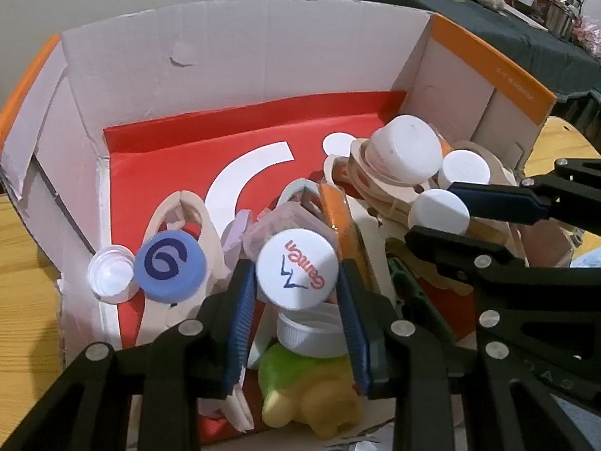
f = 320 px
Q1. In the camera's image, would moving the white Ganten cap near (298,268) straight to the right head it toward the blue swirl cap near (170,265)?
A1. No

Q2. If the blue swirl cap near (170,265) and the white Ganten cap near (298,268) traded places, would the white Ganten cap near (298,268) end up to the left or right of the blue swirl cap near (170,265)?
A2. Left

